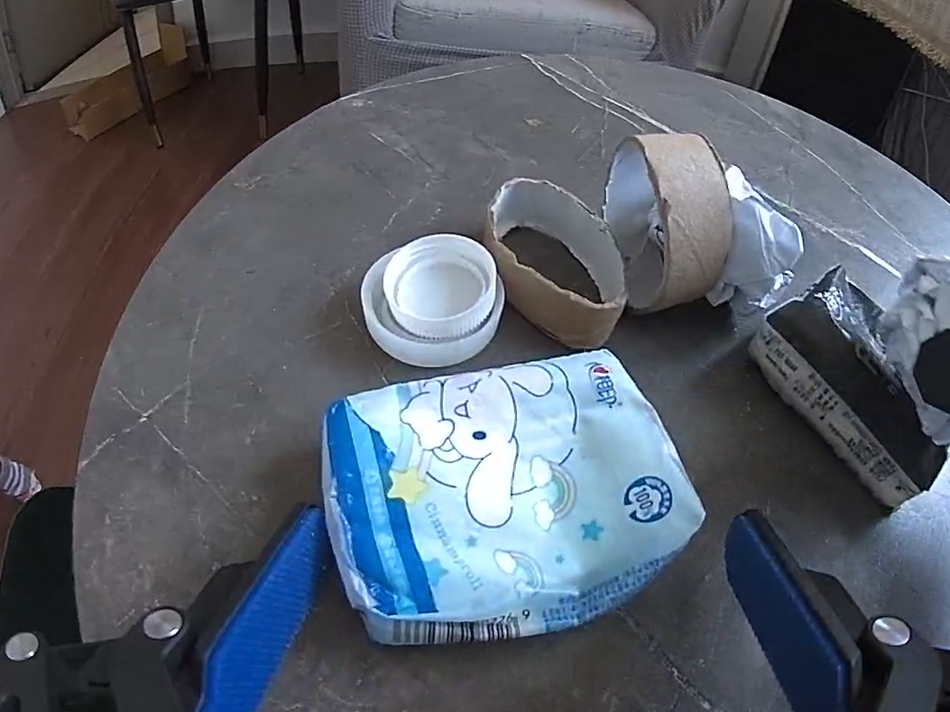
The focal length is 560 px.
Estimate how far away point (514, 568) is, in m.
0.10
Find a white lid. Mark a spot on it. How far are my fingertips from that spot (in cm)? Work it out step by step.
Where the fingertips would meet: pixel (522, 506), depth ≈ 13.1 cm
White lid: pixel (434, 310), depth ≈ 14.6 cm
Forward = object depth − fingertip depth = 14.6 − 13.1 = 1.5 cm
Right of the fingertips ≈ -2.3 cm
Down from the fingertips ≈ -4.8 cm
Distance = √(forward² + right² + down²) = √(1.5² + (-2.3)² + (-4.8)²) = 5.5 cm
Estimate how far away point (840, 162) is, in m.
0.28
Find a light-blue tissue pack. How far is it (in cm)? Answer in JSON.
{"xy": [506, 486], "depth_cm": 11.5}
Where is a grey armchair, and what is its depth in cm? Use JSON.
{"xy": [525, 24], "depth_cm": 83.7}
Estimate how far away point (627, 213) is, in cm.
16.6
